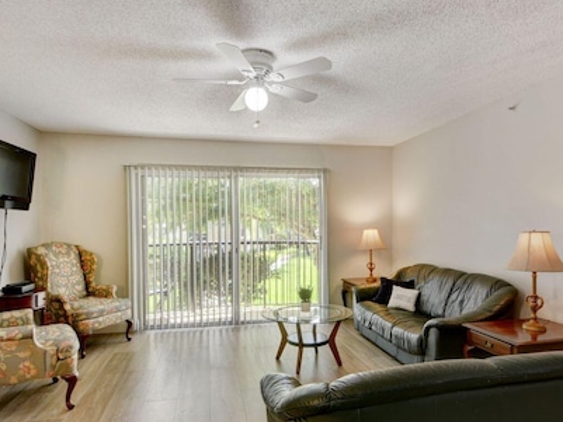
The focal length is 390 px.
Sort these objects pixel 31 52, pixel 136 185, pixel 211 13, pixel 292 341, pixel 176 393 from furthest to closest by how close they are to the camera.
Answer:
pixel 136 185, pixel 292 341, pixel 176 393, pixel 31 52, pixel 211 13

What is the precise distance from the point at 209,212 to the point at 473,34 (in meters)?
3.74

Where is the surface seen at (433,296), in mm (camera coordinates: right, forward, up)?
(1594, 3951, -896)

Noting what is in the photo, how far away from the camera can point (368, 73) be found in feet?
9.41

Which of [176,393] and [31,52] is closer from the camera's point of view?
[31,52]

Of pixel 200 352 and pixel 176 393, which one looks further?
pixel 200 352

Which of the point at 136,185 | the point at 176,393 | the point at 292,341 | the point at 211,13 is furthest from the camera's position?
the point at 136,185

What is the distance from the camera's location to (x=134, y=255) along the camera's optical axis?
16.2 ft

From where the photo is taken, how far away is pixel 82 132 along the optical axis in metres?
4.83

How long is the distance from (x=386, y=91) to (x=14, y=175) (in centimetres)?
344

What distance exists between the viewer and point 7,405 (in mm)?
2952

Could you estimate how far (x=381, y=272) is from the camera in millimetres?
5653

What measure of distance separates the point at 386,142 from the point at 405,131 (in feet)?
2.26

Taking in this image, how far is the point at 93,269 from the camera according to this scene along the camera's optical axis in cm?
471

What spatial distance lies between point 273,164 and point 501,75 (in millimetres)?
3086

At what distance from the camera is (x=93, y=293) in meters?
4.65

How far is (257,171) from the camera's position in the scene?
5.29 meters

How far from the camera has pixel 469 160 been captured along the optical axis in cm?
390

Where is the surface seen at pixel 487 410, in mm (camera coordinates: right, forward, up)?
(694, 1258, -668)

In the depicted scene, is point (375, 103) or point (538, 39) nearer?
point (538, 39)

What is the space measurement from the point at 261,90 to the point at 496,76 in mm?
1824

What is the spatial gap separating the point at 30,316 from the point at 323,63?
2.79 meters

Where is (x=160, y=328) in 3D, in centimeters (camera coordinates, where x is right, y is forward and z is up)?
(-153, 501, -151)
